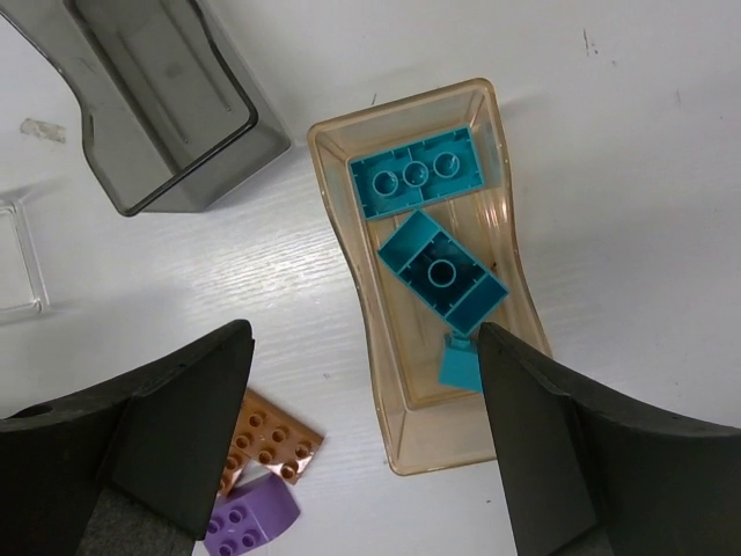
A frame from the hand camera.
(1) If the image were rotated 180 degrees, which side of the purple lego at (x=258, y=510) would the teal hollow-side-up brick at (x=461, y=290) be on, right or left?
A. right
B. left
Solution: B.
(2) So that the arms' paths don't cross, which object should the left-hand arm in the image handle, the teal hollow-side-up brick at (x=461, y=290) or the purple lego at (x=258, y=510)?
A. the teal hollow-side-up brick
B. the purple lego
Solution: B.
